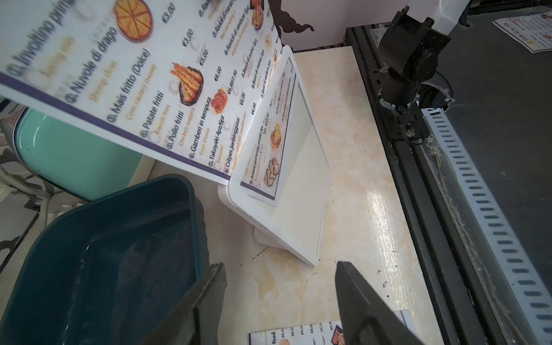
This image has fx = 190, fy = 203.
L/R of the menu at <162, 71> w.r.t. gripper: left
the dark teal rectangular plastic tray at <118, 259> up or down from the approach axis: down
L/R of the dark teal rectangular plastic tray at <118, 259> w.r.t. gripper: left
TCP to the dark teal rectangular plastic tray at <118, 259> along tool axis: 16.3 centimeters
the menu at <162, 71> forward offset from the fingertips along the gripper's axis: 4.5 centimeters
